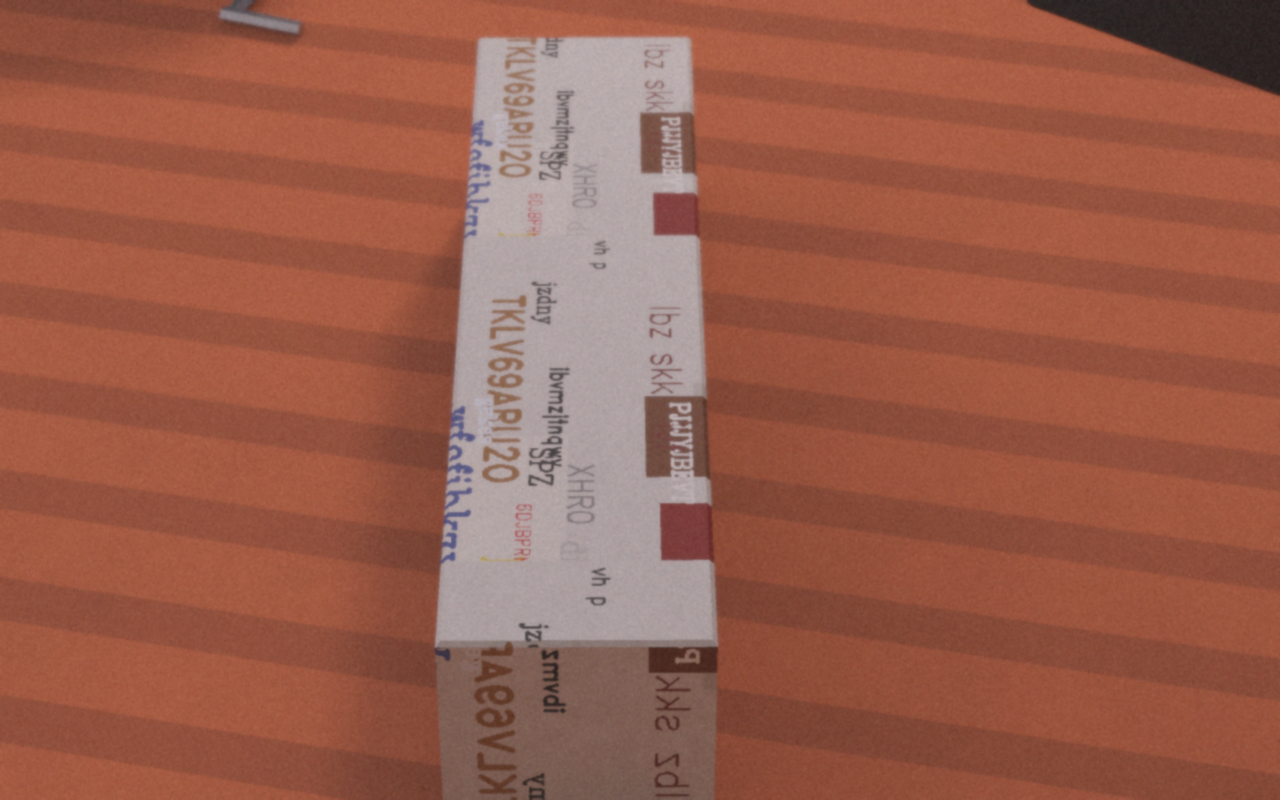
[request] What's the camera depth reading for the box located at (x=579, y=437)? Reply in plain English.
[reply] 0.509 m or so.
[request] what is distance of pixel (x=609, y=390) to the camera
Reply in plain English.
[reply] That's 0.520 m.
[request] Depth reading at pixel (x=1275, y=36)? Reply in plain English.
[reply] Approximately 0.509 m.
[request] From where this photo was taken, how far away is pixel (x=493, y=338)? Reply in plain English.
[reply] Roughly 0.532 m.
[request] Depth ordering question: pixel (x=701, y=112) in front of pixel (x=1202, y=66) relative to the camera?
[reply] no
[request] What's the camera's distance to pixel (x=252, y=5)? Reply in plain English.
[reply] About 0.707 m.
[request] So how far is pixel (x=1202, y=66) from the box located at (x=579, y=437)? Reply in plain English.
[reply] roughly 0.129 m
